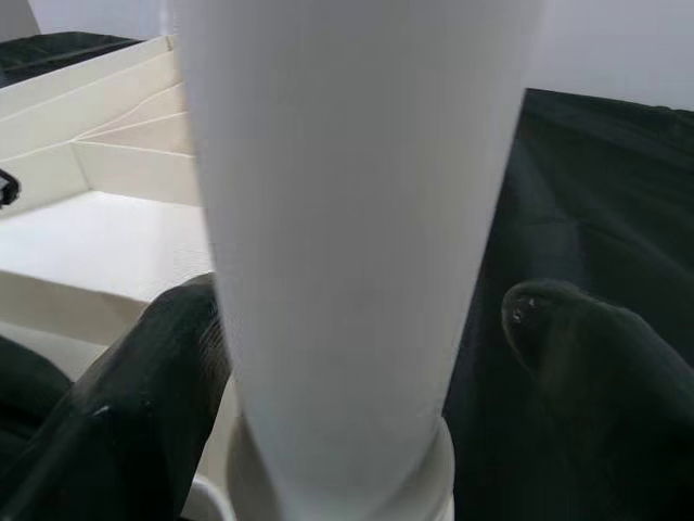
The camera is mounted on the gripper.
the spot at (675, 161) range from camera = 395 millimetres
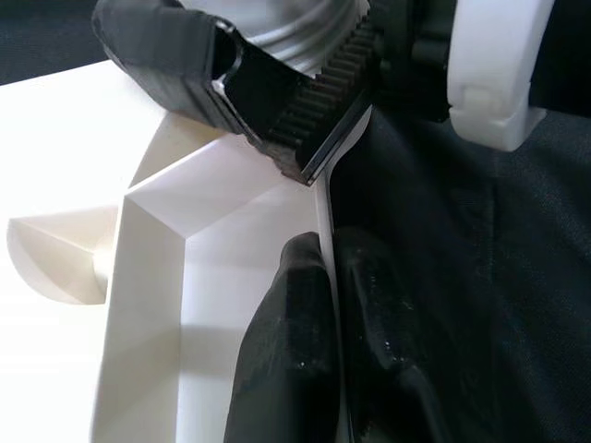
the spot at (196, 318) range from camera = 131 millimetres
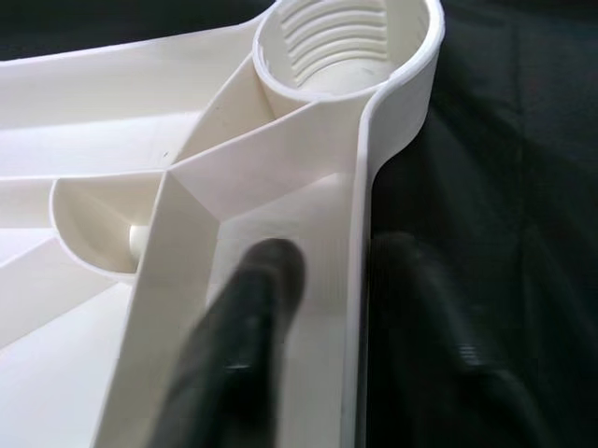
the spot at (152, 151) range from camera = 179 millimetres
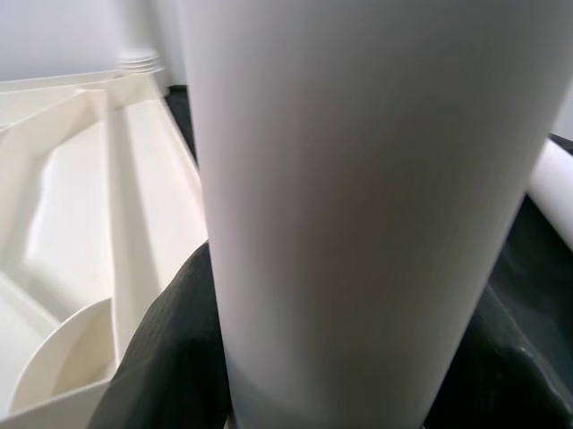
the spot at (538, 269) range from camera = 232 millimetres
